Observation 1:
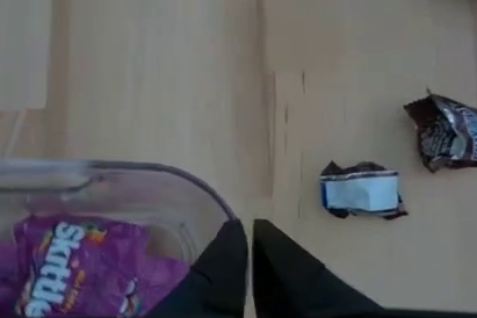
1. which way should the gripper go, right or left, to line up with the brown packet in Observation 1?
right
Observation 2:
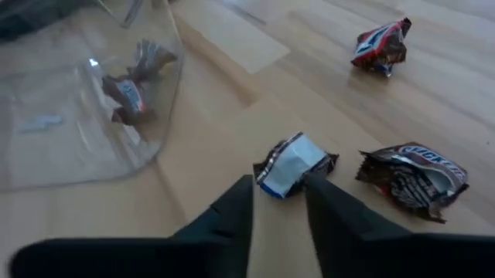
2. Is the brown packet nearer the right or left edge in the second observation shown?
right
